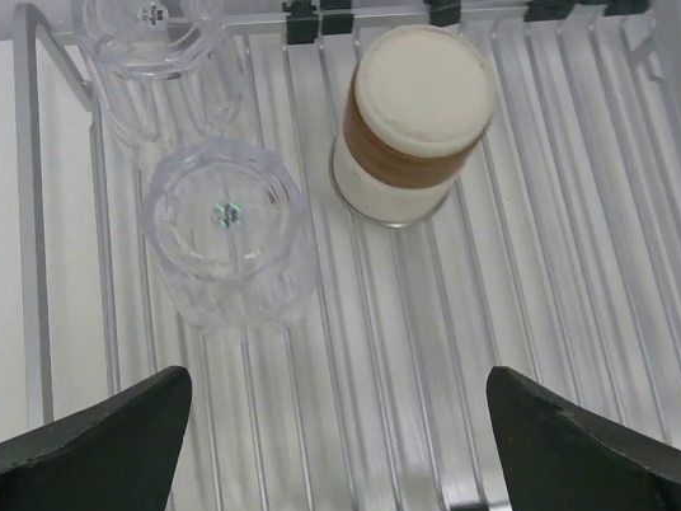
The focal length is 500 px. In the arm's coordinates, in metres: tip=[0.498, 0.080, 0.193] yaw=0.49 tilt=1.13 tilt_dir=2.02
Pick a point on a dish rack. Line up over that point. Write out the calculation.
Dish rack: at (574, 263)
Going straight down, the gripper lands at: (319, 408)
Error right in the picture ≈ 0.179 m
Error up in the picture ≈ 0.102 m
Picture right, in the arm's axes = (cos(yaw), sin(yaw)) = (cos(0.49), sin(0.49)) = (0.882, 0.471)
Picture up, in the arm's axes = (-sin(yaw), cos(yaw)) = (-0.471, 0.882)
Move = error right × picture right + error up × picture up = 0.179 × (0.882, 0.471) + 0.102 × (-0.471, 0.882) = (0.110, 0.174) m
Target = tip + move = (0.498, 0.080) + (0.110, 0.174) = (0.608, 0.254) m
Length of the move = √(0.110² + 0.174²) = 0.206 m
Already lined up (within 0.02 m)? 0.206 ≥ 0.02, so no
